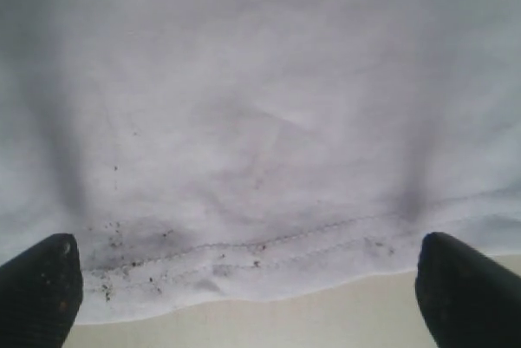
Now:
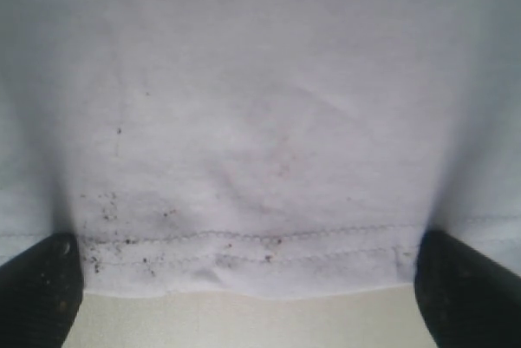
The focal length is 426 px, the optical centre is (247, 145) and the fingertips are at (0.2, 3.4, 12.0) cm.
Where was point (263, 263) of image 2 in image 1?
[253, 268]
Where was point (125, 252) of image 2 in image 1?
[132, 275]
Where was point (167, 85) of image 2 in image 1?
[151, 124]
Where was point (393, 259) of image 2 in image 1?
[367, 249]
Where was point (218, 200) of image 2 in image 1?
[207, 217]
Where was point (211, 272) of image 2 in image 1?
[210, 283]
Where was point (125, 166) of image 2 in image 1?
[124, 197]
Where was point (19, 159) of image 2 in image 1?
[33, 203]
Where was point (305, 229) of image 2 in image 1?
[286, 233]
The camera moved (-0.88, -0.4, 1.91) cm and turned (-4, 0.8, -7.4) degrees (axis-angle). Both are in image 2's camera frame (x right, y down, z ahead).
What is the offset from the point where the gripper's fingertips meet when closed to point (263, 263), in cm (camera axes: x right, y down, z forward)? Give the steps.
In image 1: (253, 268)
Lens distortion: small
With the camera's turn undone = (253, 268) rotated by (4, -0.8, 7.4) degrees = (233, 236)
Shift in x = 233 - 263 = -30 px
Pixels from centre = 233 - 247 = -14 px
Depth = (focal length × move right - pixels from centre × move ahead) / shift = (426 × (-0.88) - (-14) × 1.91) / (-30) = (-374.88 - (-26.74)) / (-30) = -348.14 / (-30) = 11.6 cm
Right of the camera = (x - centre x) × depth / focal length = (263 - 247) × 11.6 / 426 = 0.4 cm
Down from the camera = (y - centre y) × depth / focal length = (263 - 145) × 11.6 / 426 = 3.2 cm
From the fingertips = (right, down, depth) - fingertips = (0.4, 3.2, 11.6) - (0.2, 3.4, 12.0) = (0.2, -0.2, -0.4) cm
Between the fingers? yes
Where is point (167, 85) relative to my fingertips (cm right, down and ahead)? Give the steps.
In image 1: (151, 124)
Lens distortion: small
With the camera's turn undone = (151, 124) rotated by (4, -0.8, 7.4) degrees = (150, 81)
Shift in x = 150 - 167 = -17 px
Pixels from centre = 150 - 247 = -97 px
Depth = (focal length × move right - pixels from centre × move ahead) / shift = (426 × (-0.88) - (-97) × 1.91) / (-17) = (-374.88 - (-185.27)) / (-17) = -189.61 / (-17) = 11.2 cm
Right of the camera = (x - centre x) × depth / focal length = (167 - 247) × 11.2 / 426 = -2.1 cm
Down from the camera = (y - centre y) × depth / focal length = (85 - 145) × 11.2 / 426 = -1.6 cm
From the fingertips = (right, down, depth) - fingertips = (-2.1, -1.6, 11.2) - (0.2, 3.4, 12.0) = (-2.3, -5.0, -0.8) cm
Between the fingers? no
